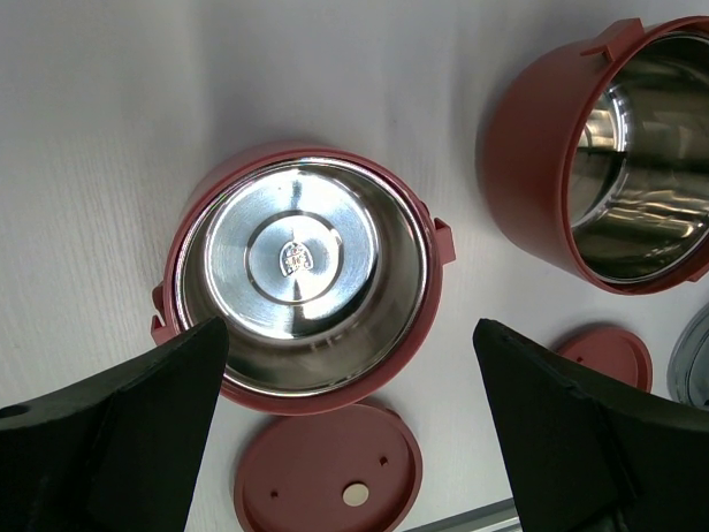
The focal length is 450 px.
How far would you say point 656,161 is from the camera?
0.943 feet

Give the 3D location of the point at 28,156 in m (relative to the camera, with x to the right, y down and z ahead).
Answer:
(-0.168, -0.056, 0.231)

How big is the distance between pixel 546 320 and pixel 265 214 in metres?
0.245

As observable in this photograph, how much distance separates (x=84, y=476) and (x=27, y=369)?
244mm

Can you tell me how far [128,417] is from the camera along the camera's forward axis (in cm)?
8.5

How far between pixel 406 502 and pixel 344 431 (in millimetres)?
88

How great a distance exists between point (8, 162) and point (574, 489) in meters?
0.279

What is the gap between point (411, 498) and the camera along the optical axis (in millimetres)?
357

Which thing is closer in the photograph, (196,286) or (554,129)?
(554,129)

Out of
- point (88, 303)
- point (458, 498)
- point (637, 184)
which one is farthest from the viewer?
point (458, 498)

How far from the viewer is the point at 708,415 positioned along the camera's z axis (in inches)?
2.86

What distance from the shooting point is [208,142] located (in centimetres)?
25.3

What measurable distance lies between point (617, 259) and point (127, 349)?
0.312 metres

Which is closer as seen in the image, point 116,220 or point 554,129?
point 554,129

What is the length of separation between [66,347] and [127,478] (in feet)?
0.726

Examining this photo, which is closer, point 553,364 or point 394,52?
point 553,364

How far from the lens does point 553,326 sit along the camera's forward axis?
0.371 m

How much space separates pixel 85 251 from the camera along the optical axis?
0.828 feet

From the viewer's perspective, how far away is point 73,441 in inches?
2.70

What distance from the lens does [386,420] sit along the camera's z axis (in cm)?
33.8

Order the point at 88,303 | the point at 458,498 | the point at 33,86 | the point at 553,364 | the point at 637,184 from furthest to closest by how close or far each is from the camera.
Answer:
the point at 458,498, the point at 637,184, the point at 88,303, the point at 33,86, the point at 553,364

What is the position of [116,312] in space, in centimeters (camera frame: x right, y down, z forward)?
(-14.2, 2.8, 26.7)

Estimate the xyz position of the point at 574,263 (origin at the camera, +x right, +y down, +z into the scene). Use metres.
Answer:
(0.120, -0.002, 0.242)
